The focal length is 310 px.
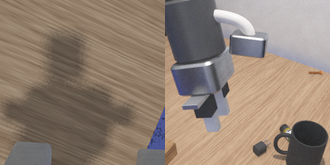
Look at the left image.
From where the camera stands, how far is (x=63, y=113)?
0.37 metres

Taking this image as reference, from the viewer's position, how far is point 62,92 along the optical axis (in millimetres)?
368

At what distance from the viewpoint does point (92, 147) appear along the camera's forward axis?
0.38 m

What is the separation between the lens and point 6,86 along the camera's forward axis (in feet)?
1.18

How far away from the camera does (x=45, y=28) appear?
362 millimetres

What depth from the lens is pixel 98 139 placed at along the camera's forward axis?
0.38 meters

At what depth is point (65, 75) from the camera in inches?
14.46

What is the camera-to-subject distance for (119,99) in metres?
0.38

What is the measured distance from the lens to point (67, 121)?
0.37 meters

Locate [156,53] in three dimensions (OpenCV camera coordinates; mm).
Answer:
(93, -36, 379)

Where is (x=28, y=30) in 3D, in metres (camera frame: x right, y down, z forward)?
(-0.063, -0.061, 0.360)
